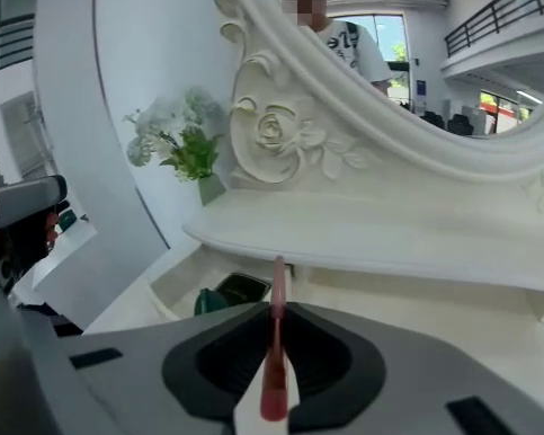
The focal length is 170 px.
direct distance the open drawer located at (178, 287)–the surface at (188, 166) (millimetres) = 177
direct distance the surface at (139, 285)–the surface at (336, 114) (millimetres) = 423
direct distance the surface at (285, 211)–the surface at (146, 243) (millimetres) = 794
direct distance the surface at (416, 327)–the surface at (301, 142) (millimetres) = 275
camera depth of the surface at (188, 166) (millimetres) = 238
